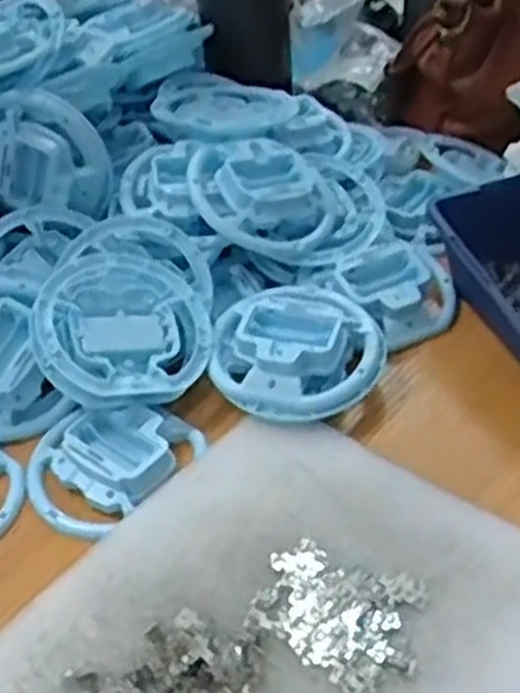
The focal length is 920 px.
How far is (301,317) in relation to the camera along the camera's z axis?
0.560 meters

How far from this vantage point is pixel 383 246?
627mm

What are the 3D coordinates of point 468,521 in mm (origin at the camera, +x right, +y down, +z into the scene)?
(107, 90, 478)

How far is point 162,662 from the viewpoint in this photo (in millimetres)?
420

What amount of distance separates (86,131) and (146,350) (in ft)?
0.531

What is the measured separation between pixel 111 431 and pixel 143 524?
2.62 inches

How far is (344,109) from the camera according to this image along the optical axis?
76.9 cm

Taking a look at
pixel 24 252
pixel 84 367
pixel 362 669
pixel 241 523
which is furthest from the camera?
pixel 24 252

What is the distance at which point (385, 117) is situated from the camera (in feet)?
2.518

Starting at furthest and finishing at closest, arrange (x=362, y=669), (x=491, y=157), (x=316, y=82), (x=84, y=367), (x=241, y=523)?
(x=316, y=82)
(x=491, y=157)
(x=84, y=367)
(x=241, y=523)
(x=362, y=669)

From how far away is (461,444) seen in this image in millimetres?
543

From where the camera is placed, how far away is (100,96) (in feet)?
2.129

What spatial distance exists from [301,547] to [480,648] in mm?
98

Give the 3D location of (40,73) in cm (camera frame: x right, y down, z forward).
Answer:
(-15.2, -19.0, 63.4)

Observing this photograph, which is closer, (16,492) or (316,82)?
(16,492)

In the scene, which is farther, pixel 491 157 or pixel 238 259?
pixel 491 157

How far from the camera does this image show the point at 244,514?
49.0 cm

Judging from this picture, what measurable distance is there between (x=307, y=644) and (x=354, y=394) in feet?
0.518

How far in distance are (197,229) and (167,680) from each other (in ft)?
0.990

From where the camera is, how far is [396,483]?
50.4cm

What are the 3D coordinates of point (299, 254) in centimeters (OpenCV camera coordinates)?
(2.6, -6.0, 60.7)

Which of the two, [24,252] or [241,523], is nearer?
[241,523]

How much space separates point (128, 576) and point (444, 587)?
157 mm
